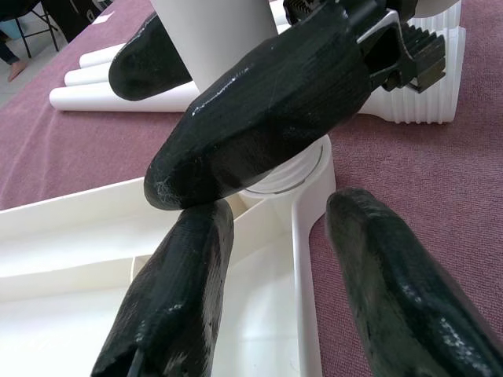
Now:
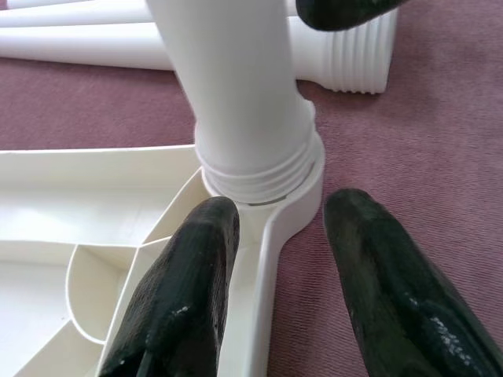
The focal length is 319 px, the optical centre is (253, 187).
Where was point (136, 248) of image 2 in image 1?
hidden
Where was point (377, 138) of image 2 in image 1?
[450, 170]
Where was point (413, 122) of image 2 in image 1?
[490, 150]
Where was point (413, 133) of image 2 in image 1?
[492, 162]
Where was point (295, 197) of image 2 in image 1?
moved
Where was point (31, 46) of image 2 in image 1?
[99, 100]
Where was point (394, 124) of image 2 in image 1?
[469, 153]
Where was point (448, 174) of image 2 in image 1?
out of view
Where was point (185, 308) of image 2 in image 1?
on the gripper
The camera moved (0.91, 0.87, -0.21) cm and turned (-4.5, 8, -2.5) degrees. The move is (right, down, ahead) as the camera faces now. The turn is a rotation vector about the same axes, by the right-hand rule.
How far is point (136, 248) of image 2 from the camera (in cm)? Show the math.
Same point in image 1: hidden, so can't triangulate
Depth by eye: about 13.4 cm
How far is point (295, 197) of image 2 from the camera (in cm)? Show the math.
Same point in image 1: it moved, so can't triangulate
Depth by eye: about 12.3 cm
